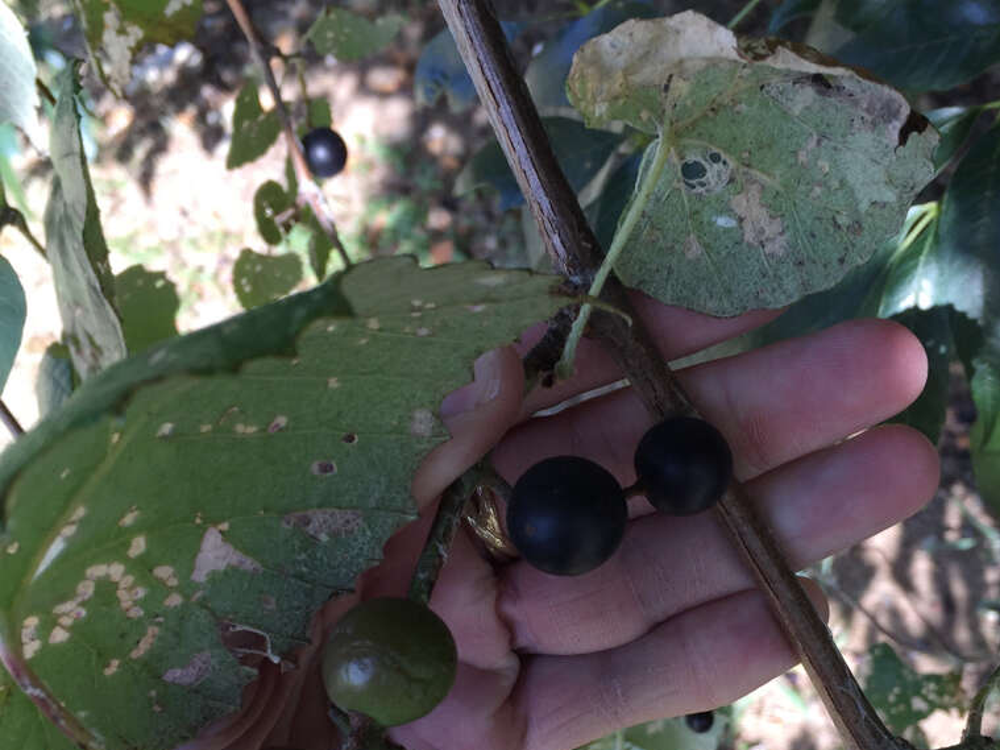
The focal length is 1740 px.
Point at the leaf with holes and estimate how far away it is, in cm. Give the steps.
Pixel: (749, 160)
Endpoints: (572, 73), (895, 231)
Apparent size = √((895 - 572)² + (231 - 73)²) = 360 px
Real size ≈ 5.1 cm
Depth = focal length · real size / apparent size = 1740 · 5.1 / 360 = 24.6 cm
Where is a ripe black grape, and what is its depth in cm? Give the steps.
Pixel: (565, 514)
Endpoints: (510, 541), (622, 489)
Apparent size = √((622 - 510)² + (541 - 489)²) = 123 px
Real size ≈ 1.7 cm
Depth = focal length · real size / apparent size = 1740 · 1.7 / 123 = 24.0 cm
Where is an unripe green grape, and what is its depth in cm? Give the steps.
Pixel: (389, 659)
Endpoints: (322, 671), (455, 649)
Apparent size = √((455 - 322)² + (671 - 649)²) = 135 px
Real size ≈ 1.7 cm
Depth = focal length · real size / apparent size = 1740 · 1.7 / 135 = 21.9 cm
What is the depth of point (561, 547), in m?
0.24
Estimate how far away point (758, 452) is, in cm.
31.9
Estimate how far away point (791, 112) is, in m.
0.24
